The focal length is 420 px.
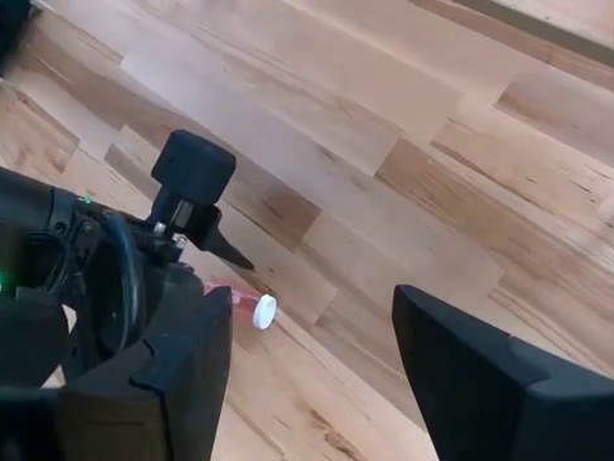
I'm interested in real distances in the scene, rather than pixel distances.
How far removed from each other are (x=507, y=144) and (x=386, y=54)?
4.68 inches

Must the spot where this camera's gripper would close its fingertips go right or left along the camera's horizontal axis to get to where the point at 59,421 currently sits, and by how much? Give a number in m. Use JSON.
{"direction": "left", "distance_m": 0.025}

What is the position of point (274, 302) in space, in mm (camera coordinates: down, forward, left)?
(60, 344, 28)

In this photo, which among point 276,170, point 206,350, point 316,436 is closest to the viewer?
point 206,350

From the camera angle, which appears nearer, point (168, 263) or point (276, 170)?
point (168, 263)

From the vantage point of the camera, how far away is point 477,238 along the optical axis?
0.31 m

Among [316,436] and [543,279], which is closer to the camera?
[543,279]

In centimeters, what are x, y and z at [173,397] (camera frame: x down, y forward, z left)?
(2.5, 6.0, 2.0)

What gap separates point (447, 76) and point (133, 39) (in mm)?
318

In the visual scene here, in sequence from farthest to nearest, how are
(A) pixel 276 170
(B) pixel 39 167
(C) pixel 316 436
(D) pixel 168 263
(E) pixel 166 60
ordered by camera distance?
(B) pixel 39 167 → (E) pixel 166 60 → (A) pixel 276 170 → (C) pixel 316 436 → (D) pixel 168 263

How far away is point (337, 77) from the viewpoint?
0.35 metres

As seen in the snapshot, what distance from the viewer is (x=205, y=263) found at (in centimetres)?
37.2

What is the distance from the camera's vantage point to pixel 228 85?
15.14 inches

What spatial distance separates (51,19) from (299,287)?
0.43 meters

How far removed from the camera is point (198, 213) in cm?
27.3

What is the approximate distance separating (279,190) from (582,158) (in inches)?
8.78

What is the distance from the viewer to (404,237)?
0.32 m

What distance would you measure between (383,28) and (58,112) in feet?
1.18

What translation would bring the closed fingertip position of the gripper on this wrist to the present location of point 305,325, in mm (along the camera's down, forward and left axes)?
(59, 228, 6)

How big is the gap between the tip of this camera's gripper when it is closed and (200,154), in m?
0.17

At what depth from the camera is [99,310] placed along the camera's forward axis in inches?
7.67

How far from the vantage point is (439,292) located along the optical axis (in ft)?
1.02

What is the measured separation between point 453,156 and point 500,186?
0.04 meters

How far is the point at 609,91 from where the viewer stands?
29.5 cm

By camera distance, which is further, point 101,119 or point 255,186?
point 101,119

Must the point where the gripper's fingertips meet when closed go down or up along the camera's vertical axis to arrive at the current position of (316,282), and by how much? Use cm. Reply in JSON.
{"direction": "down", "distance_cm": 2.4}

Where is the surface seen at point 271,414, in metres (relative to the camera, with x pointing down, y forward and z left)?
(0.151, 0.338, 0.029)
